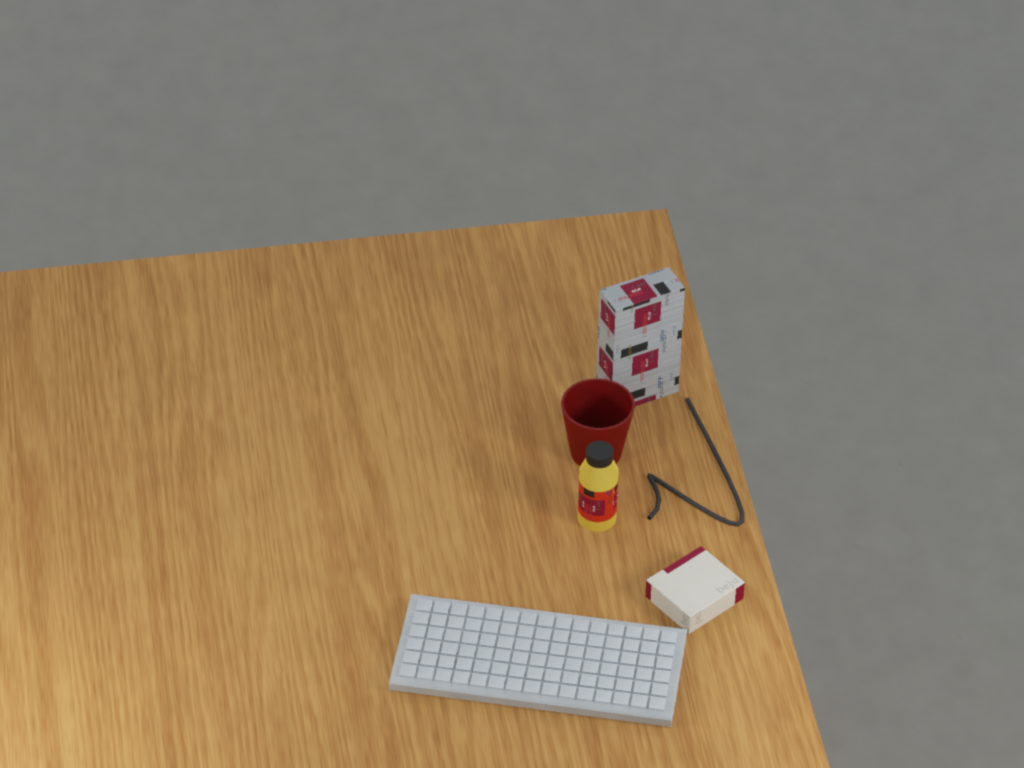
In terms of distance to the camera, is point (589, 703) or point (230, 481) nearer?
point (589, 703)

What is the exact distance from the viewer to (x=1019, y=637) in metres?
4.589

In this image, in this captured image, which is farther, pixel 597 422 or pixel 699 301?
pixel 699 301

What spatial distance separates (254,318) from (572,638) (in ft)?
2.089

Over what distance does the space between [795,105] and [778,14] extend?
0.785 feet

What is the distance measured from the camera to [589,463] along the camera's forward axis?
3678 mm

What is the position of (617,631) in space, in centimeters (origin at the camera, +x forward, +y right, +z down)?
(360.6, 11.3, 26.5)

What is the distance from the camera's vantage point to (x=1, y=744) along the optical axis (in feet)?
11.499

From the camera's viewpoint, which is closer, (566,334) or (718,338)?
(566,334)

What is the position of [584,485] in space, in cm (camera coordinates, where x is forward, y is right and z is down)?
(369.6, 8.0, 11.1)

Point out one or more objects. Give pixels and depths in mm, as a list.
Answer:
- box (694, 589): 3637 mm
- keyboard (539, 660): 3575 mm

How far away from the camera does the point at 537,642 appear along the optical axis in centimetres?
359.3

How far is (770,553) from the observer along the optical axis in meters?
4.697

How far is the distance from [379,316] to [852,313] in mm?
1262

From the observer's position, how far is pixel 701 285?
509.9 cm

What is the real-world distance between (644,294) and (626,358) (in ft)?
0.279

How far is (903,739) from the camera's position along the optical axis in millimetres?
4456

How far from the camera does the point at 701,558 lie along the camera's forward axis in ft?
12.042
